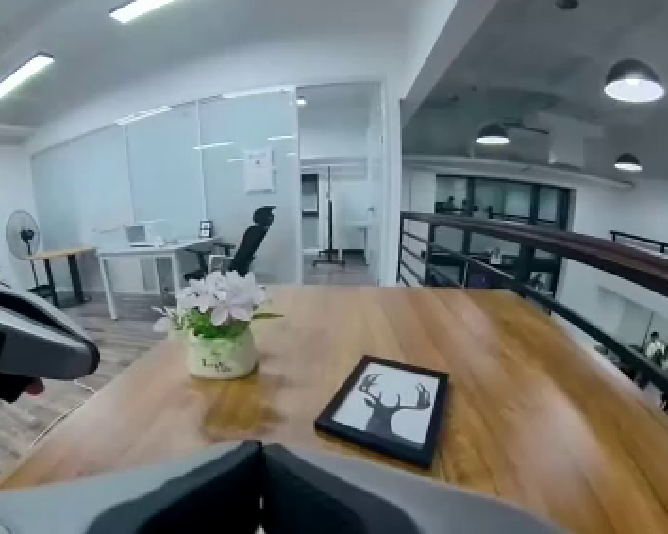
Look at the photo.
Q: How far into the scene is the point at (280, 93), counting from the camera?
A. 2.97 m
B. 2.04 m
A: A
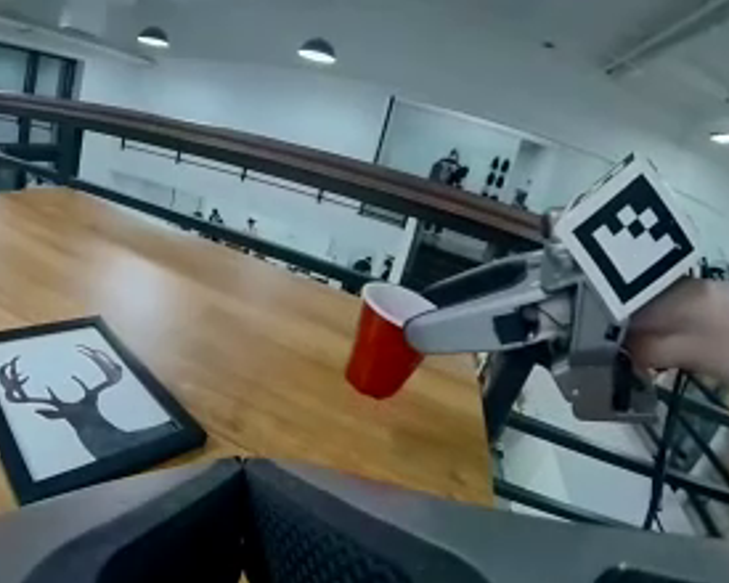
Q: How far into the scene is the point at (46, 282), counting from the camera?
A. 0.41 m
B. 0.22 m
C. 0.76 m
A: A
